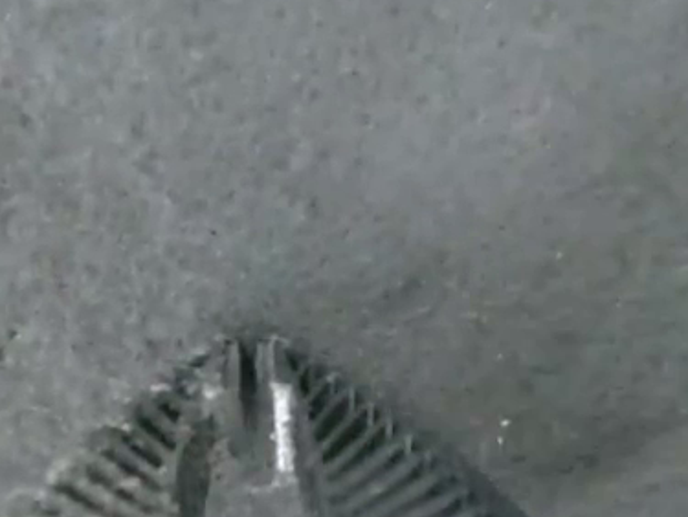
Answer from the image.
The image puts the surface at (510,241) at a depth of 11.8 centimetres.
The surface at (248,167) is at a depth of 11.1 centimetres.
From the viewpoint of this photo, the surface at (243,50) is 10.7 centimetres away.
The camera sees the surface at (41,208) at a depth of 11.0 centimetres.
The estimated depth of the surface at (501,479) from the camera is 13.0 centimetres.
Measured in 3D, the distance from the surface at (243,50) to the surface at (41,208) is 3.4 centimetres.
Measured from the camera, the surface at (685,354) is 12.6 centimetres away.
Measured from the camera, the surface at (622,257) is 12.1 centimetres away.
